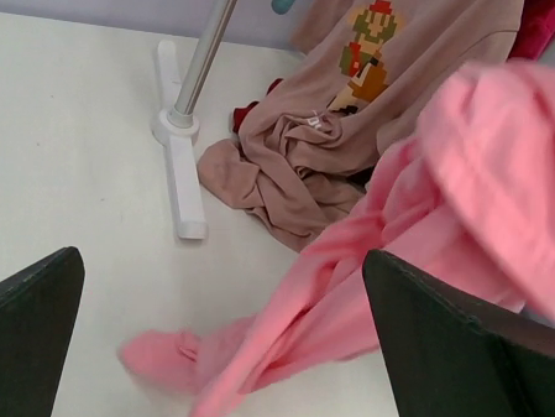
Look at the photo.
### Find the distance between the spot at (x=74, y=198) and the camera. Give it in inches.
Somewhere near 20 in.

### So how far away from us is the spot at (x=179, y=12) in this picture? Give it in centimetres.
78 cm from the camera.

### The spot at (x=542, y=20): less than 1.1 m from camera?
yes

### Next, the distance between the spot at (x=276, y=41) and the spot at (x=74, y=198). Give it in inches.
About 21 in.

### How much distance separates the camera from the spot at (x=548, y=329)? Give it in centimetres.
The depth is 9 cm.

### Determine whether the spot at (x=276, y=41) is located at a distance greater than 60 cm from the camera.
yes

